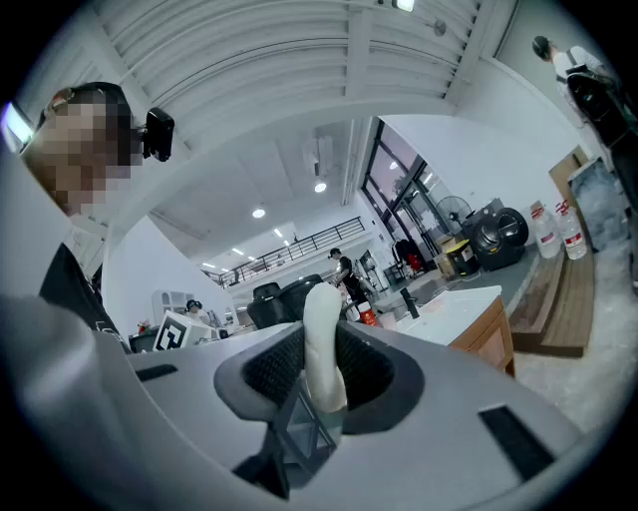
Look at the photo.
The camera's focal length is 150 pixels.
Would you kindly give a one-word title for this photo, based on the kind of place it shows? Indoors
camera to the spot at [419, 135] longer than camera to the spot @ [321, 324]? yes
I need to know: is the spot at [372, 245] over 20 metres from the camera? no
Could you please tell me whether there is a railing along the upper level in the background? Yes, there is.
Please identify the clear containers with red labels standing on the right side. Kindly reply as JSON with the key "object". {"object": "plastic bottles"}
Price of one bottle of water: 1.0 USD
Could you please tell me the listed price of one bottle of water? 1.0 USD
